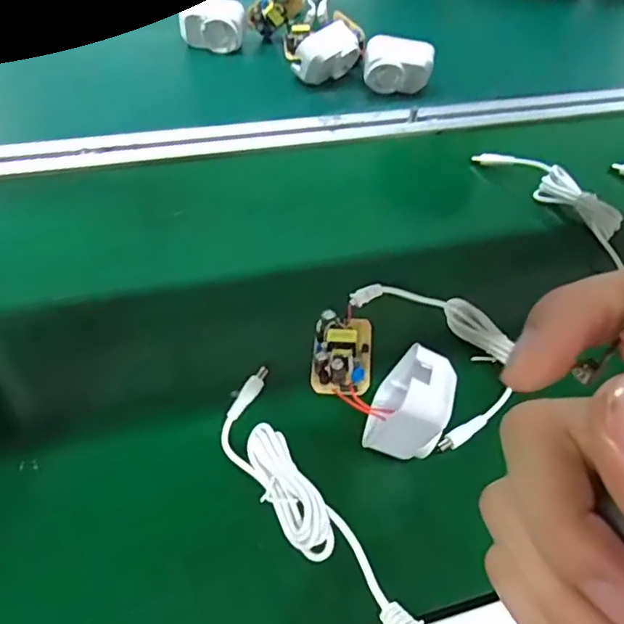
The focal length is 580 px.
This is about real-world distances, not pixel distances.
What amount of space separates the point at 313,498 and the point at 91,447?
0.267m

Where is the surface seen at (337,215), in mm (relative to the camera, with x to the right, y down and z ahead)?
(47, -174, 1052)

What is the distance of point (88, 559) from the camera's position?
43.8 centimetres

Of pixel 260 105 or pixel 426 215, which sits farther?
pixel 426 215

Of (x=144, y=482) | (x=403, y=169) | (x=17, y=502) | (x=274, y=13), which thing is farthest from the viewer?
(x=403, y=169)

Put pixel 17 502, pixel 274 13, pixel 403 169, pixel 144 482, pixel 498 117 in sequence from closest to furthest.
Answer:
pixel 17 502 → pixel 144 482 → pixel 498 117 → pixel 274 13 → pixel 403 169

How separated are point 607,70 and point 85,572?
1249mm

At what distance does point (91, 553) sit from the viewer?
0.441 metres

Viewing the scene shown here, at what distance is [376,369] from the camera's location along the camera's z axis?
0.403 meters

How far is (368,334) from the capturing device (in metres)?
0.400

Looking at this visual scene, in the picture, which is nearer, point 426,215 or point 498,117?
point 498,117

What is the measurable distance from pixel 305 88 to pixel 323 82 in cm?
2.1

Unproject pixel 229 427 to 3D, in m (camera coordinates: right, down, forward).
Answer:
(-0.050, 0.071, 0.354)

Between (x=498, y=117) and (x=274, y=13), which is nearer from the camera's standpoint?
(x=498, y=117)

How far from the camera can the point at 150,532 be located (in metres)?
0.475

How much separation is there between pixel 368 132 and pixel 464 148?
0.422m

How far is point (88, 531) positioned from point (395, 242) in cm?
74.4

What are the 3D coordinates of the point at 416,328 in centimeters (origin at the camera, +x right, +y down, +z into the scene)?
(7.4, 1.2, 41.2)

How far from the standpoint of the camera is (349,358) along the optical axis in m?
0.379

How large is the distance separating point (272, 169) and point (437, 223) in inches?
11.99

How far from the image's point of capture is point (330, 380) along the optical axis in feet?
1.229

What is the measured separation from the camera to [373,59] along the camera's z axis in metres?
0.593

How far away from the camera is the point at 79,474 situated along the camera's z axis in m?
0.463
